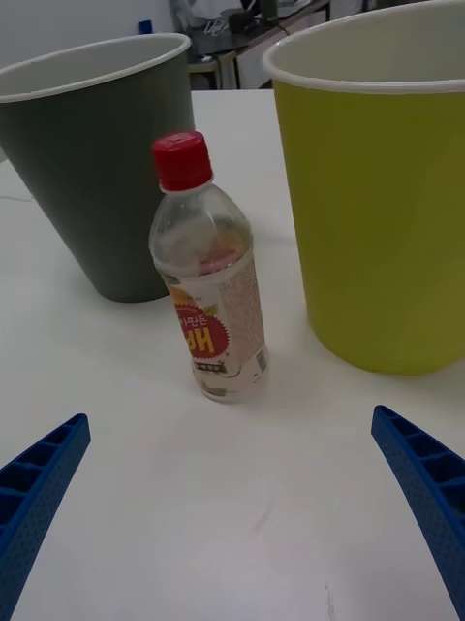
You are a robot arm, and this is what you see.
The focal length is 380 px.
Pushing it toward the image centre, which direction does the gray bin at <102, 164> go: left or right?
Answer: right
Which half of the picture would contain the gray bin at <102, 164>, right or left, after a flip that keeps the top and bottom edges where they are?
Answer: right
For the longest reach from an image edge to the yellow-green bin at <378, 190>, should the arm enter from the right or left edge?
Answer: left
